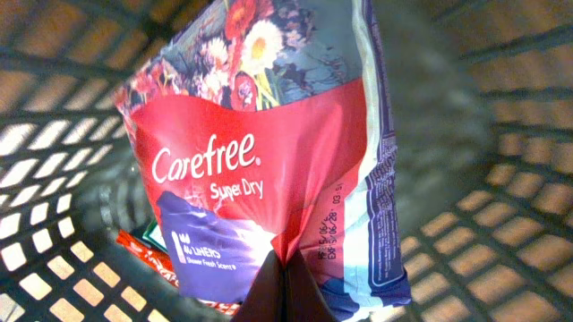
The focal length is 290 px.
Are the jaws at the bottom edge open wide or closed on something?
Closed on something
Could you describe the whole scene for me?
A red Carefree Super Dry liners packet with flowers and a purple patch on it is pinched by a dark gripper at the bottom edge. Around and behind it is a dark plastic basket with a lattice of holes, with a pale surface showing through. Part of an orange-red and green item peeks out beneath the packet.
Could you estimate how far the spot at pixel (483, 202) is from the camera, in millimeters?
225
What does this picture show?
It shows a gripper holding a Carefree liners packet inside a dark lattice-sided basket.
